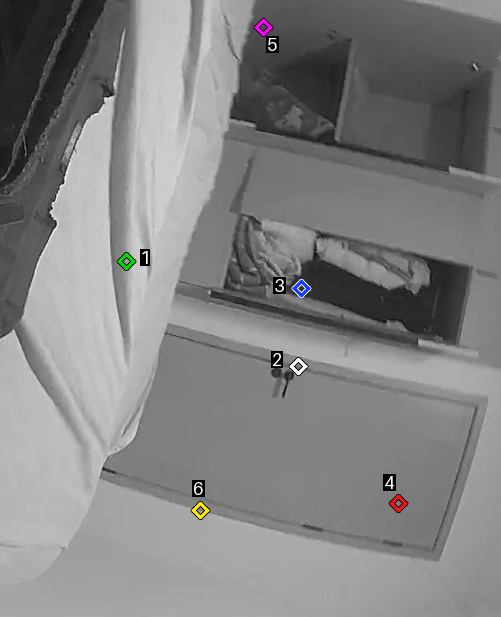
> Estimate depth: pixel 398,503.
2.96 m
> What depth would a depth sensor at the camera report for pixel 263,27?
3.26 m
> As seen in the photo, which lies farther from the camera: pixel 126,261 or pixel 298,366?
pixel 298,366
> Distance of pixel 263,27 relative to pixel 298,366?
1.95 m
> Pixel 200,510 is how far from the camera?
3.00 m
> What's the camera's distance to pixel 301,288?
3.14 m
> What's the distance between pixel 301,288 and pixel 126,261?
2.32 m
